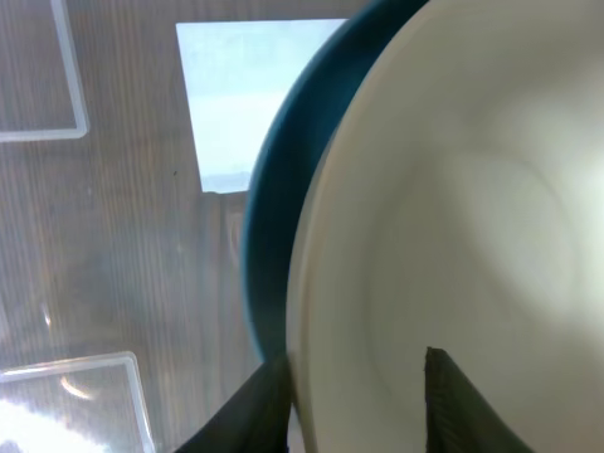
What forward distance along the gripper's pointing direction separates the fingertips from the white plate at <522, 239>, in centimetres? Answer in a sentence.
Along where the gripper points, the separation between its tips and the white plate at <522, 239> is 9.2 centimetres.
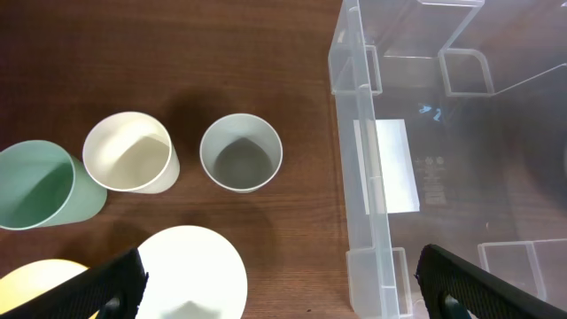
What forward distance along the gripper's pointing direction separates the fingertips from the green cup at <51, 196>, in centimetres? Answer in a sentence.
Along where the gripper points, the separation between its tips and the green cup at <51, 196> is 19.0 centimetres.
